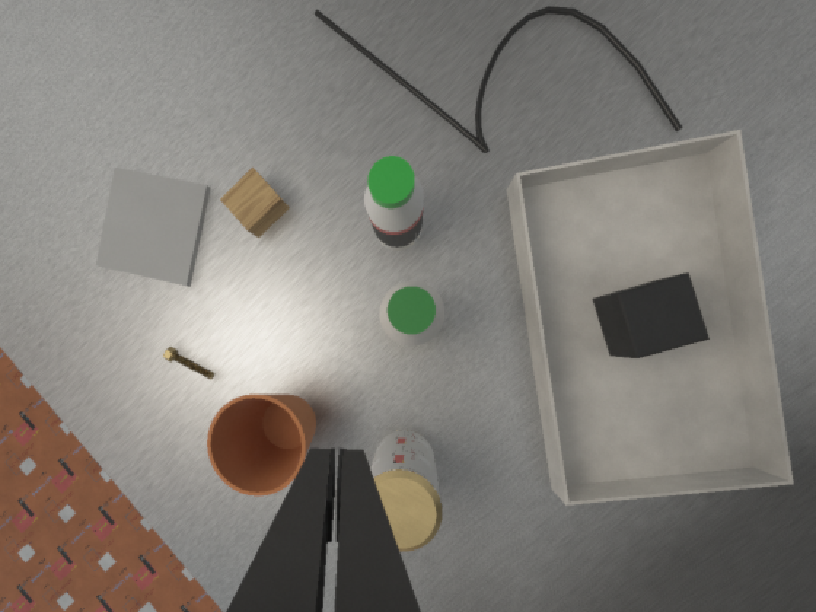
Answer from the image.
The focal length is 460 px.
| sideways move to the block at 254,203 | left by 88 mm |
| the tray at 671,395 sideways distance from gripper | right by 269 mm |
| the can left or right of hand | right |
| camera range to the bolt | 441 mm |
| the bolt lateral displacement relative to the gripper | left by 164 mm |
| planar end effector move to the bottle at 394,203 | right by 27 mm; up by 27 mm |
